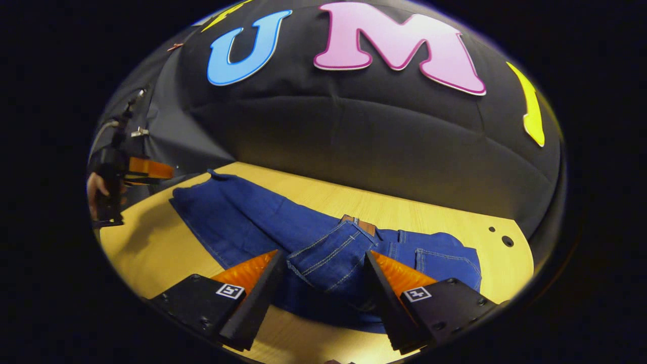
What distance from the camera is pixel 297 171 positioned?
0.515 m

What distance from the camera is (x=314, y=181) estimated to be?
0.492m

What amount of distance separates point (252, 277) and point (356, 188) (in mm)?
402

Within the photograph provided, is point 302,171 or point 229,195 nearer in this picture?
point 229,195

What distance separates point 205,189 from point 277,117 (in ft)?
1.034

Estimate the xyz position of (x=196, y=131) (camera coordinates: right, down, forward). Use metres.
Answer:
(-0.611, -0.298, 0.552)

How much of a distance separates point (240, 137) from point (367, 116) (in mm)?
449

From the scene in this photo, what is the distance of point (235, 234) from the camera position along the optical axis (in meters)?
0.258

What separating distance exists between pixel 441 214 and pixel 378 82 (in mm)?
380

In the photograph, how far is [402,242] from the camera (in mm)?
224

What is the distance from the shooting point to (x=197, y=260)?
0.191m

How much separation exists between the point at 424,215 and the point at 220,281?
408 mm

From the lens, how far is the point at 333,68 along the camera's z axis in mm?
248

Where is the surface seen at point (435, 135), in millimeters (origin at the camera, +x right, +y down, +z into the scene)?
(231, -119, 264)

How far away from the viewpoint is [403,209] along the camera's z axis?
36.2 cm

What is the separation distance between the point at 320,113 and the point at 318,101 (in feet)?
0.112

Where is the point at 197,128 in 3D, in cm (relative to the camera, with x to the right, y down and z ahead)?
(-60.6, -31.0, 54.7)

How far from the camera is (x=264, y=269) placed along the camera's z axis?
105mm

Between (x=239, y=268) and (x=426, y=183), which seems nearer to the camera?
(x=239, y=268)

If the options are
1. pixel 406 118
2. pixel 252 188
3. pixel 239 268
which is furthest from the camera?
pixel 252 188

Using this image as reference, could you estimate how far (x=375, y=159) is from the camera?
36.8cm

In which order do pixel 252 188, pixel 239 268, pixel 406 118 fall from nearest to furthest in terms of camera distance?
pixel 239 268 → pixel 406 118 → pixel 252 188
